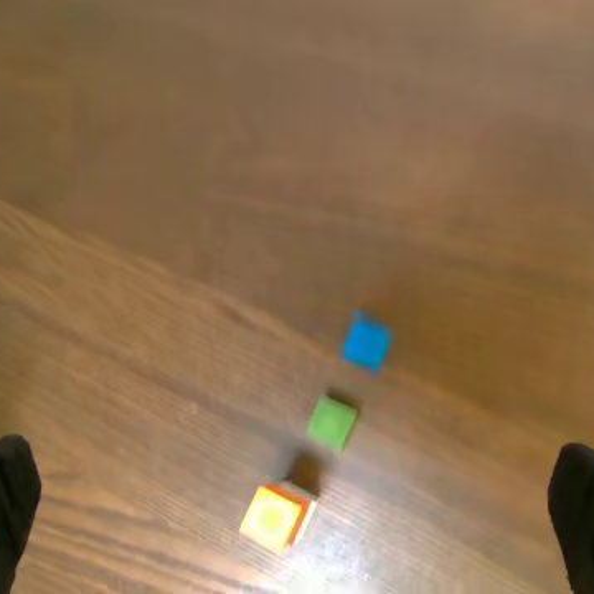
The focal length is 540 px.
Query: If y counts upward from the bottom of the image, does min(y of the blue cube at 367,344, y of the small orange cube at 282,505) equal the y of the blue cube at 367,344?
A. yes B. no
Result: B. no
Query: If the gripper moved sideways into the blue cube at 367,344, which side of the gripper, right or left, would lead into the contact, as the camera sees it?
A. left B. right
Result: B. right
